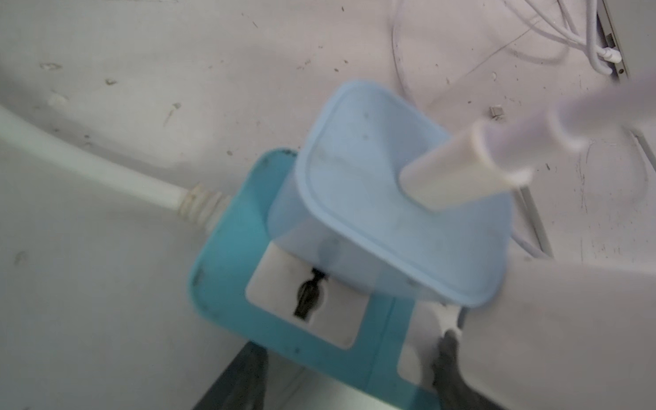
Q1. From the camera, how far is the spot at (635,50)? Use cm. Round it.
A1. 21 cm

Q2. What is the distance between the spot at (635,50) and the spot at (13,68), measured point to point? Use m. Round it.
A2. 0.37 m

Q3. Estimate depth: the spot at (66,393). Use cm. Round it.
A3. 9 cm

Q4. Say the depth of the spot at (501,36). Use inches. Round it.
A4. 7 in

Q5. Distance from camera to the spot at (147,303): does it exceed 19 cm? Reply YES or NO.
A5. NO

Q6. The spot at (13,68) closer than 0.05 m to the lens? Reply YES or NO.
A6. NO

